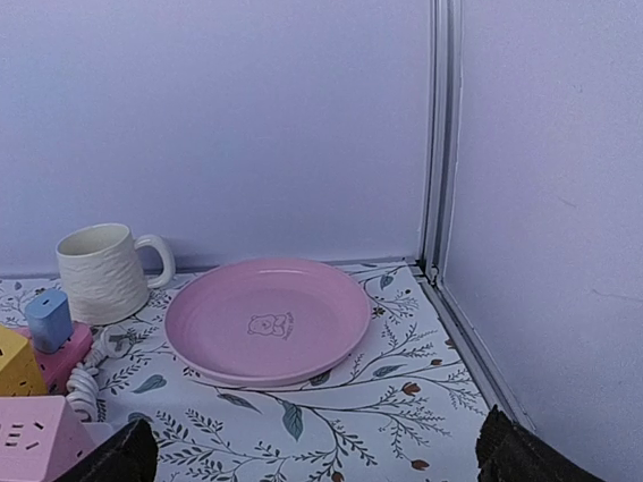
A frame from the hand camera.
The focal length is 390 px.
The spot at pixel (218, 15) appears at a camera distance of 39.4 cm.
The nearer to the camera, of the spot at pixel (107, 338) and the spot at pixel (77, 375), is the spot at pixel (77, 375).
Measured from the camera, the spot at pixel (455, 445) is 24.1 cm away.
